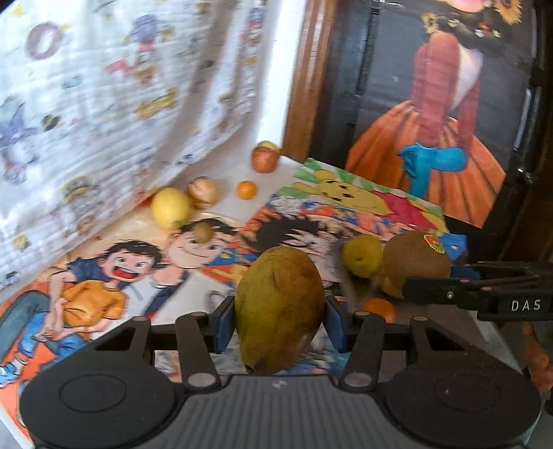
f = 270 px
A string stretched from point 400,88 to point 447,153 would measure 10.6 in.
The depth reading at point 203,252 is 12.5 in.
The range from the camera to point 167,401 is 1.8 in.
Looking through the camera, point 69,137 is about 7.0 in away.
